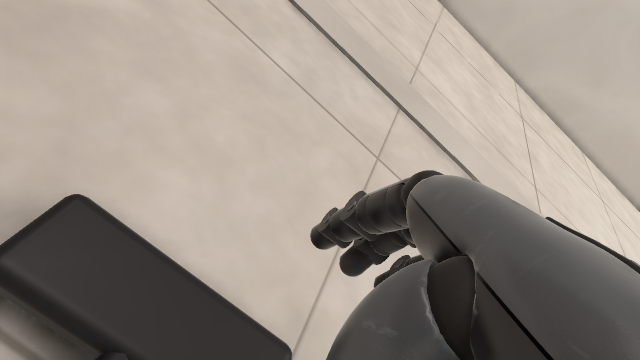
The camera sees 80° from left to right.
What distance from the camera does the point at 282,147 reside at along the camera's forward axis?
52.6cm

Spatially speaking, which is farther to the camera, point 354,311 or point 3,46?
point 3,46

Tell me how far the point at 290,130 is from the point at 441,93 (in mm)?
660

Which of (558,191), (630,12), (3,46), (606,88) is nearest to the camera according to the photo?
(3,46)

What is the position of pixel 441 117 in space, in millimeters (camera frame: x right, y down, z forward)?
(298, -153, 936)

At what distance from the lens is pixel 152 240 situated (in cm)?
34.6

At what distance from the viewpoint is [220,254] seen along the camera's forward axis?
0.380m

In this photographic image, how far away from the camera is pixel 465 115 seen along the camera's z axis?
1.092 meters

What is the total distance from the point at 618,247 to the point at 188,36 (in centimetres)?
152.6

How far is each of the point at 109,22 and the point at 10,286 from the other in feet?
1.129

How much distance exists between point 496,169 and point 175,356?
0.944 meters

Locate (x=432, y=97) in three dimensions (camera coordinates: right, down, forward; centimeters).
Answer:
(29.6, -21.7, 100.6)

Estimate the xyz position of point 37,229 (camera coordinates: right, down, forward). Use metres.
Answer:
(-0.187, 0.033, 0.253)

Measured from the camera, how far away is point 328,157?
57.9 cm

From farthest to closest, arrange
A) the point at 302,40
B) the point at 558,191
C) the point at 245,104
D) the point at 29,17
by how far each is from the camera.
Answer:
the point at 558,191 → the point at 302,40 → the point at 245,104 → the point at 29,17

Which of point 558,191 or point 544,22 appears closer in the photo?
point 558,191

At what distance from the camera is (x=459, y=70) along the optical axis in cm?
132.2

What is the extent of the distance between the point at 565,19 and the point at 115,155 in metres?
1.903

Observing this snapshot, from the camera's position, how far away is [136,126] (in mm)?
401

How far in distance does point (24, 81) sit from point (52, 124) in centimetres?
5.1

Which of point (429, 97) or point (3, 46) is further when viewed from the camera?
point (429, 97)

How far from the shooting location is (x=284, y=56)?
2.167 ft

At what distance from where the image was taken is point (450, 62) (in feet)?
4.286
